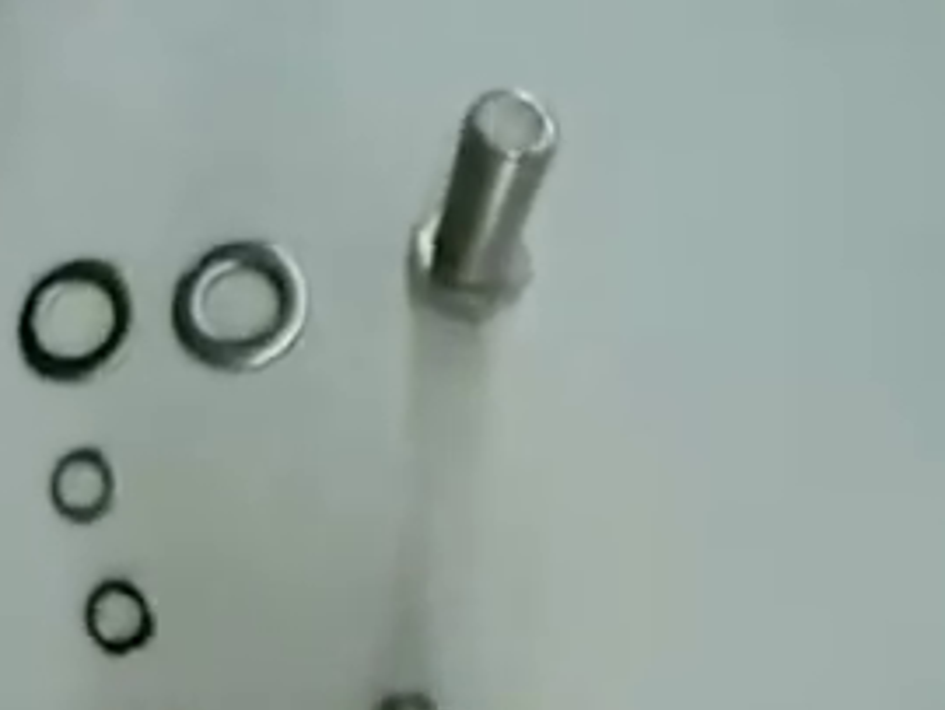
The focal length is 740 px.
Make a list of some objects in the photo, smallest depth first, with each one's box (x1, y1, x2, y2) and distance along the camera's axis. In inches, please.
1. silver metal bolt: [410, 91, 556, 322]; 6.9 in
2. silver metal washer: [172, 241, 308, 371]; 7.3 in

